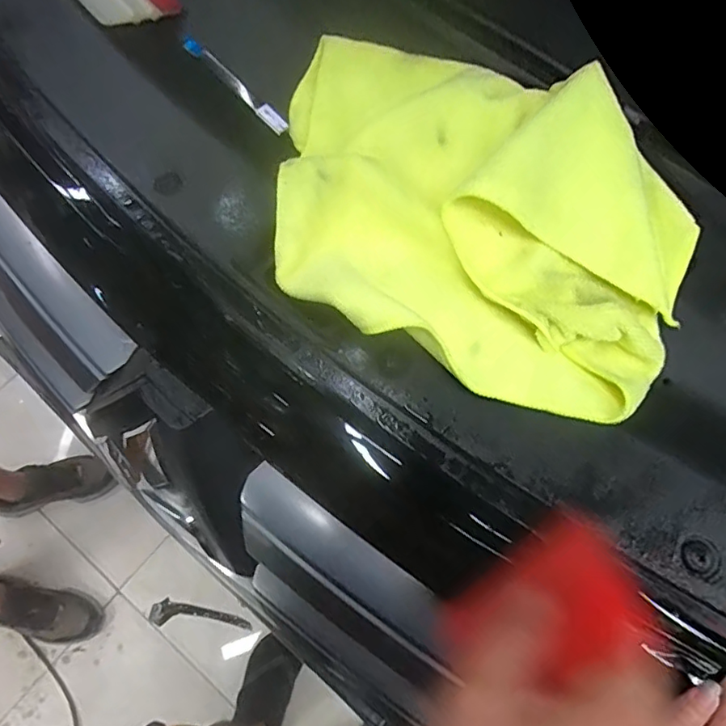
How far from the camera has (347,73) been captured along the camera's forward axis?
39.2 centimetres

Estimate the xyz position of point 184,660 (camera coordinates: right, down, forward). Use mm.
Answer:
(-400, 668, 1213)

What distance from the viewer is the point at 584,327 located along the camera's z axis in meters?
0.333

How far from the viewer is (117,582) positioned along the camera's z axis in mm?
1236

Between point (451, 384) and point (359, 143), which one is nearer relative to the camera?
point (451, 384)

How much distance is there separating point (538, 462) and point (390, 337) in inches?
4.54

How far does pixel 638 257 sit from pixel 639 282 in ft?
0.052

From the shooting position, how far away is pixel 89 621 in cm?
118.9

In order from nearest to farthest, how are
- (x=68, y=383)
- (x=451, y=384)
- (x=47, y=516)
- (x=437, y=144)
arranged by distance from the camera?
(x=451, y=384)
(x=437, y=144)
(x=68, y=383)
(x=47, y=516)

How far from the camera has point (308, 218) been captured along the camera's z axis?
0.352 meters

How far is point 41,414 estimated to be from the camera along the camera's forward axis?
1425 mm

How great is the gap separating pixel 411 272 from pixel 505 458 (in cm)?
12.7

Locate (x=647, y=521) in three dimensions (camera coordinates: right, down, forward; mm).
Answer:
(159, 89, 303)

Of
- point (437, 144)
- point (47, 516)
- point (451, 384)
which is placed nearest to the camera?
point (451, 384)

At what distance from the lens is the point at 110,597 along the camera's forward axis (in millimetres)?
1225

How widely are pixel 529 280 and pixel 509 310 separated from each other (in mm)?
23

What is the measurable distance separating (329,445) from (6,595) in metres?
1.125

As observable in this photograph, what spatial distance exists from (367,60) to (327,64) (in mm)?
30

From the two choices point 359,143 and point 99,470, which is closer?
point 359,143

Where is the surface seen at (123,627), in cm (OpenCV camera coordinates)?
(-53.4, 59.0, 120.5)

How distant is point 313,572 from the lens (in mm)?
383

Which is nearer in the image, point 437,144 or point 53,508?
point 437,144

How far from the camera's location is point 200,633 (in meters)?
1.232
